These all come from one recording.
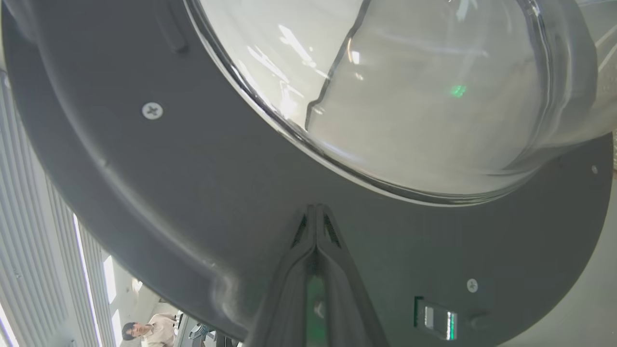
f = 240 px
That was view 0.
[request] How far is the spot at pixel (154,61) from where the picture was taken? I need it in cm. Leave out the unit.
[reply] 8.1
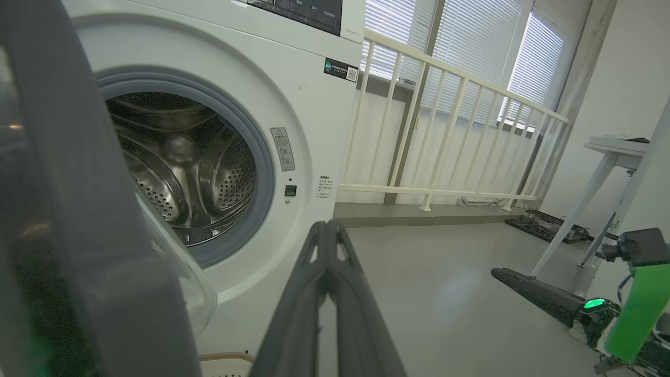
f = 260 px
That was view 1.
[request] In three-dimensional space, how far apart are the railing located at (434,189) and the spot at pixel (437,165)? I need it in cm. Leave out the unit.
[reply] 15.5
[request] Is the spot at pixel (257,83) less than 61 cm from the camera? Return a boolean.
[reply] true
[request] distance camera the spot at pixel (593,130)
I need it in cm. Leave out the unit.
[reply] 189.8
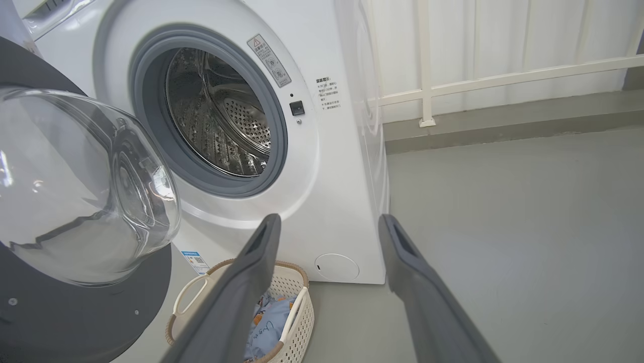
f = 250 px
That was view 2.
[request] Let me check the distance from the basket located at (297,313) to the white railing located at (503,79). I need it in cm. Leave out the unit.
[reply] 113.9
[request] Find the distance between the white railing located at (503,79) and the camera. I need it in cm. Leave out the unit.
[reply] 96.1
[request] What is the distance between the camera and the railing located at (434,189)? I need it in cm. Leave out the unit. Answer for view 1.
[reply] 164.7
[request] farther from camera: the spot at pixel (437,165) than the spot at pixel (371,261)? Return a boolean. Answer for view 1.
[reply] true
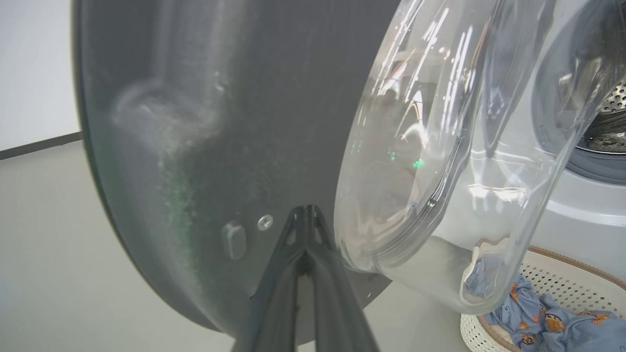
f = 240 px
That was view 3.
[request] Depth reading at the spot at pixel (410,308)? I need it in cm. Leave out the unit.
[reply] 51.7
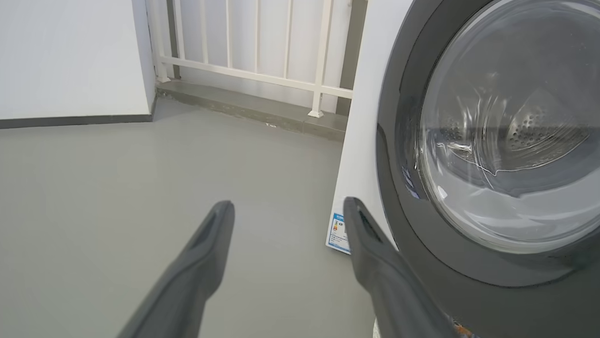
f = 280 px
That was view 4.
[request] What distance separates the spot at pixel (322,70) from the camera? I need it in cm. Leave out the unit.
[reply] 131.7
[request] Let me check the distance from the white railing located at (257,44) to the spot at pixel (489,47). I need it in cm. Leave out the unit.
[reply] 119.2
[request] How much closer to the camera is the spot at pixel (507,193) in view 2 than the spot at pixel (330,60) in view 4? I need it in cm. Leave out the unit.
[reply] 57.0
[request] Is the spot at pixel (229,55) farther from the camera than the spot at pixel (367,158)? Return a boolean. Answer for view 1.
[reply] false
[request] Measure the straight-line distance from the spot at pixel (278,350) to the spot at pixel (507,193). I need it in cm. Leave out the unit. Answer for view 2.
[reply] 77.2
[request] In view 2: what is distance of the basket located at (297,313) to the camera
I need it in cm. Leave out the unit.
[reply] 42.8
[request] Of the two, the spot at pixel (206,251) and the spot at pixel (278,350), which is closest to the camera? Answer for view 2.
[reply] spot at pixel (278,350)
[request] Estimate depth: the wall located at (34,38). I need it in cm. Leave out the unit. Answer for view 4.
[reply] 102.7
